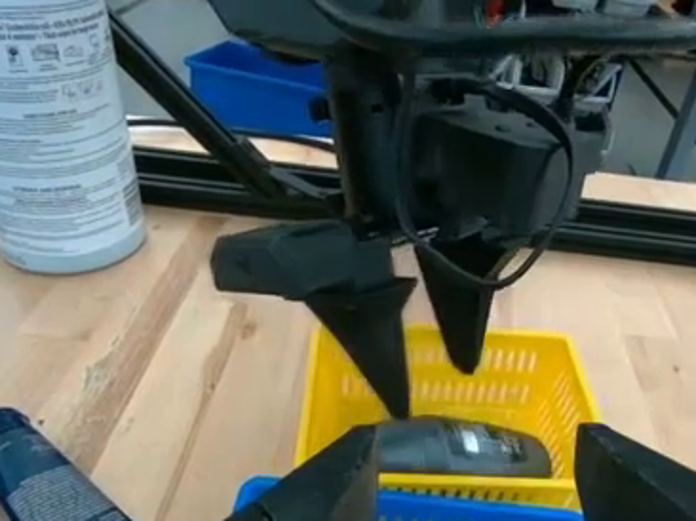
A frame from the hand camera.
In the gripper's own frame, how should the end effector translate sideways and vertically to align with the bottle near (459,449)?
right 1.1 centimeters, then down 10.4 centimeters
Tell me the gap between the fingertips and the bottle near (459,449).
20.5 centimeters
